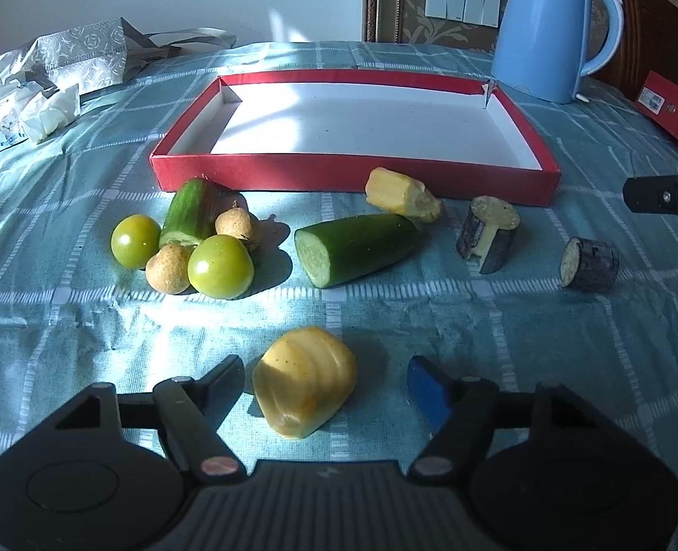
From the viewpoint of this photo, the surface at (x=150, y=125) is 34.5 centimetres away.
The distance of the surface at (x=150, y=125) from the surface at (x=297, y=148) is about 19.2 centimetres.
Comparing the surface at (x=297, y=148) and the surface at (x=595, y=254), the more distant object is the surface at (x=297, y=148).
